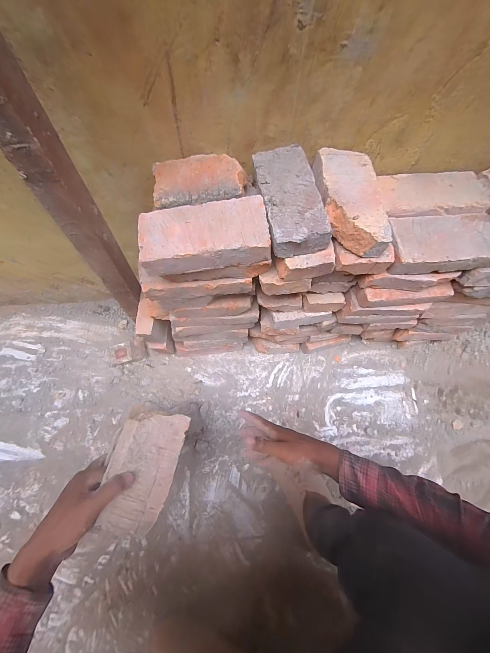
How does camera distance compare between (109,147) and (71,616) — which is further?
(71,616)

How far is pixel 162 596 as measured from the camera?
550 mm

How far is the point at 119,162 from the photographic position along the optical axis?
443 millimetres

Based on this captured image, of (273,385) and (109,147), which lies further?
(273,385)

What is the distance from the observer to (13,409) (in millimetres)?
698

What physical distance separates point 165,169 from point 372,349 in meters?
0.696

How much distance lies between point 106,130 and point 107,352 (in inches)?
21.64

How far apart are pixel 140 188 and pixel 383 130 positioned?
0.418 m

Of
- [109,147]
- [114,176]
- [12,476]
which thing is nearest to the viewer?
[109,147]

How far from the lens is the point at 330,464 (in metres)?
0.649

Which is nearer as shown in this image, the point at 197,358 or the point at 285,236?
the point at 285,236

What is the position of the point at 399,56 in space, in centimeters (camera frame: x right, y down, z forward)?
(19.9, -34.7, 34.5)

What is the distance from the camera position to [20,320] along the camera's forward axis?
2.648ft

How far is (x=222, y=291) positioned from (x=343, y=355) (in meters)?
0.472

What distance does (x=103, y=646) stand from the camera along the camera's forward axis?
0.527 metres

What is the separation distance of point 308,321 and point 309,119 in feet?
1.164

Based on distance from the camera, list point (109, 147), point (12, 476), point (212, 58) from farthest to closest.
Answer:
1. point (12, 476)
2. point (109, 147)
3. point (212, 58)

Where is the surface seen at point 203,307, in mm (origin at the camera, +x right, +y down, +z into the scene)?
(-83, -39, 530)

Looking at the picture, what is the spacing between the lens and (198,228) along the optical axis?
15.07 inches

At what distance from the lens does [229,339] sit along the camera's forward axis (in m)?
0.699

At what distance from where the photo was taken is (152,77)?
0.345m

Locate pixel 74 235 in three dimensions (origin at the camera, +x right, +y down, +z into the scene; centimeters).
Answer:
(-25.9, -13.8, 40.8)

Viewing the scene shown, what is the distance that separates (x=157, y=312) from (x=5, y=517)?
589mm
